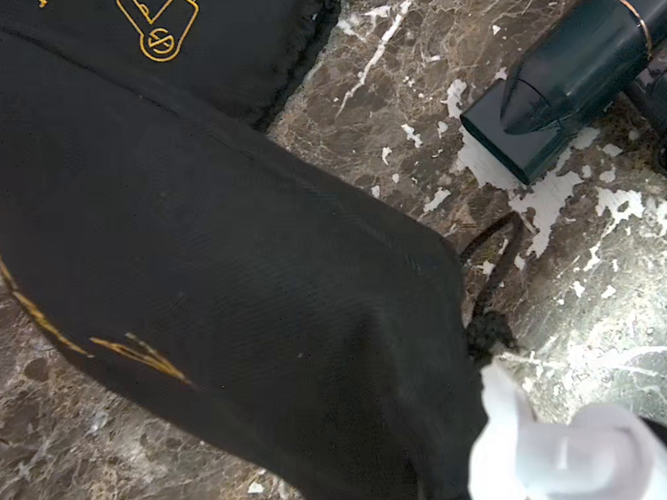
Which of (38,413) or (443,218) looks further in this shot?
(38,413)

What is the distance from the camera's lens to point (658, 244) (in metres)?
0.29

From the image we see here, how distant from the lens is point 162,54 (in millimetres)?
362

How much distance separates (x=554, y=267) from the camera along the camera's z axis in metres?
0.31

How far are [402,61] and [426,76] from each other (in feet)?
0.07

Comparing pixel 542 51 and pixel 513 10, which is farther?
pixel 513 10

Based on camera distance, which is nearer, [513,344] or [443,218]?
[513,344]

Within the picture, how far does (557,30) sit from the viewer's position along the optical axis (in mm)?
268

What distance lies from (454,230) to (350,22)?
17.3 centimetres

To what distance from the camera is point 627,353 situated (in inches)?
11.62

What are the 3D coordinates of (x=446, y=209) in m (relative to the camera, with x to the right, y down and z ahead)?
(0.086, -0.029, 0.325)

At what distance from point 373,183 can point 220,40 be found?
0.15 m

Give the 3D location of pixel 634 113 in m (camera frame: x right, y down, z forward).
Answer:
(0.235, -0.100, 0.302)

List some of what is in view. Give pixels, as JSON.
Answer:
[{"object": "black pouch", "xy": [195, 257]}]

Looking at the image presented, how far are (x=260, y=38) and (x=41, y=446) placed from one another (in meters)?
0.31

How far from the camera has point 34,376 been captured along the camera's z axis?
371 millimetres

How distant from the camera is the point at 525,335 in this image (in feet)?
1.01

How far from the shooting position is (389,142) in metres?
0.34
